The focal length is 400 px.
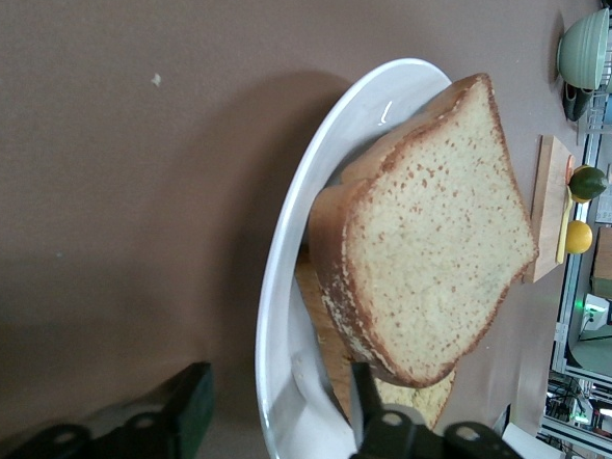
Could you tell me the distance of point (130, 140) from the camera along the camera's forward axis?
4.72 inches

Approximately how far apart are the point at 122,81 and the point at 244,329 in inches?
4.05

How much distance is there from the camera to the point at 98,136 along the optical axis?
0.112 metres

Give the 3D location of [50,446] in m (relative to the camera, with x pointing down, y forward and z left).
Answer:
(0.055, 0.101, 0.065)

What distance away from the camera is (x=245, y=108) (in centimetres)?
15.3

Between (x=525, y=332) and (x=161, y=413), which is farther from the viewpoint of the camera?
(x=525, y=332)

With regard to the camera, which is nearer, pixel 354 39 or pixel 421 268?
pixel 421 268

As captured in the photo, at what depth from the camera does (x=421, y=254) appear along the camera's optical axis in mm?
170

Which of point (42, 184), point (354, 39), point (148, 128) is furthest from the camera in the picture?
point (354, 39)

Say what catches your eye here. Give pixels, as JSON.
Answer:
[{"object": "plate", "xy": [293, 288]}]

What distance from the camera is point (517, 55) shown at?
0.454 m

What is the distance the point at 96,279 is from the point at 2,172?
0.037m

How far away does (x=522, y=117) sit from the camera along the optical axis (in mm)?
505

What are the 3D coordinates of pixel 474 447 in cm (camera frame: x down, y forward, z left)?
(5.4, 9.9, -4.2)

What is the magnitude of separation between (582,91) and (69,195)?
34.30 inches

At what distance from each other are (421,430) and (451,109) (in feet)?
0.453

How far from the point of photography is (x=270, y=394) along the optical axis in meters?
0.131

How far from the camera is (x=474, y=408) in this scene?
50.5cm
